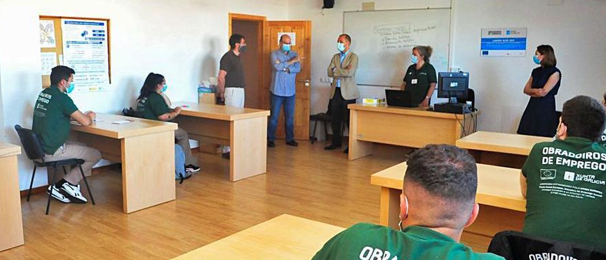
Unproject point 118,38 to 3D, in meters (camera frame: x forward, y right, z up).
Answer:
(6.06, -2.17, 1.07)

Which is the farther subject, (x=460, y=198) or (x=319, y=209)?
(x=319, y=209)

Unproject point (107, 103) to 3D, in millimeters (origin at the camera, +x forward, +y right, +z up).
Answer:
(6082, -2312, 315)

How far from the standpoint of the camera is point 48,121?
14.7 feet

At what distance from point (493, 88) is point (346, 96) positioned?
6.46ft

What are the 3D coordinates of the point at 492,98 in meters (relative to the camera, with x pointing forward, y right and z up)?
(7.38, 2.56, 0.43)

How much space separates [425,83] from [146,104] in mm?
3601

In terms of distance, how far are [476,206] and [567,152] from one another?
1.23 m

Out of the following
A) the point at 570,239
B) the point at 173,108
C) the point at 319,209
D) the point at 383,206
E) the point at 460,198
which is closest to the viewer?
the point at 460,198

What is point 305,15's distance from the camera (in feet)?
28.7

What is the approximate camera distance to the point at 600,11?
21.6ft

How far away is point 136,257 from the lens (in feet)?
12.0

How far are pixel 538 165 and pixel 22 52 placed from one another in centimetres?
451

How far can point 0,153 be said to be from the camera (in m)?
3.58

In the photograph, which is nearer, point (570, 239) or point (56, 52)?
point (570, 239)

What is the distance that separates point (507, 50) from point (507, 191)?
4.85 m

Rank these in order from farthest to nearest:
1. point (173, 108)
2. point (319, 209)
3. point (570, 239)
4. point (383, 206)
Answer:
point (173, 108)
point (319, 209)
point (383, 206)
point (570, 239)

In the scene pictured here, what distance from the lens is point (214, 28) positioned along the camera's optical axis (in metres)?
7.39

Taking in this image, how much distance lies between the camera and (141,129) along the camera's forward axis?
4605 mm

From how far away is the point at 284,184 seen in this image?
570 centimetres

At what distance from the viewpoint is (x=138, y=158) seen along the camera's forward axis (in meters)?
4.63

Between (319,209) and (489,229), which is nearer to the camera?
(489,229)

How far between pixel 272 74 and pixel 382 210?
4.96 metres
